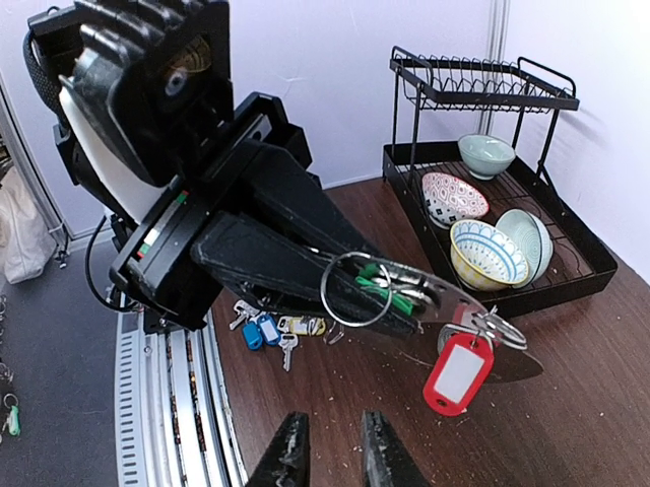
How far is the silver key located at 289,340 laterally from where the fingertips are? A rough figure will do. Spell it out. left: five centimetres
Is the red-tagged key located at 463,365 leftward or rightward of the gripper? right
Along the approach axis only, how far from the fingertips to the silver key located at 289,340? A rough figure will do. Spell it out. twenty-eight centimetres
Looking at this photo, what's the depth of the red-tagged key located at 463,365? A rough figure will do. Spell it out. twelve centimetres
